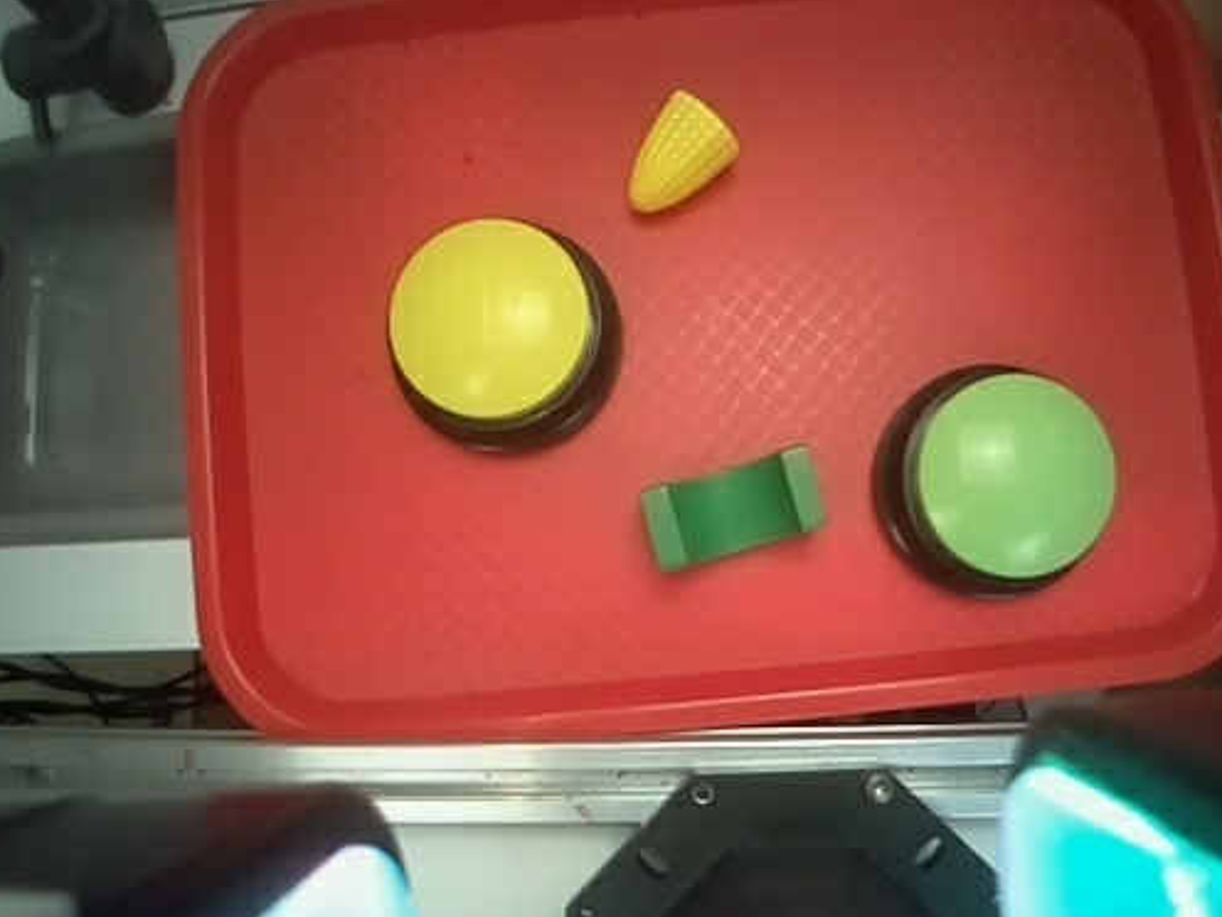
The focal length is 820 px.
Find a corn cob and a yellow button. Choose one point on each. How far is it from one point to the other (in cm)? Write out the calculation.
Corn cob: at (683, 154), depth ≈ 29.4 cm
Yellow button: at (489, 321), depth ≈ 27.9 cm
Gap across the image ≈ 9.4 cm
Depth gap = 29.4 - 27.9 = 1.5 cm
Total distance = √(gap across the image² + depth gap²) = √(9.4² + 1.5²) = 9.5 cm
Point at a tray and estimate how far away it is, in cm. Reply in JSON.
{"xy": [264, 654], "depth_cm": 29.5}
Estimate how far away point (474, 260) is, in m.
0.281
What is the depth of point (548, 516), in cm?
30.3
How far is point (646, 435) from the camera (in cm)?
30.5
